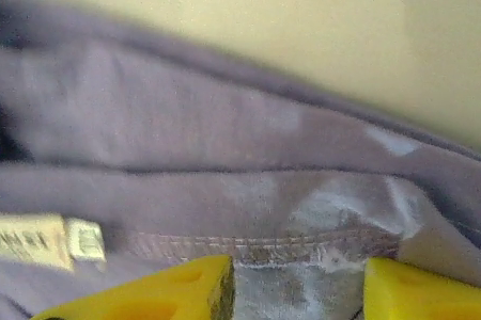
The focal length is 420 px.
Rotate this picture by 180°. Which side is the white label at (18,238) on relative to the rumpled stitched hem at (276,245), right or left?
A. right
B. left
A. right
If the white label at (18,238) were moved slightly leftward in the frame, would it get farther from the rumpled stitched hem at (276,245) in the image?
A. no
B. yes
B. yes
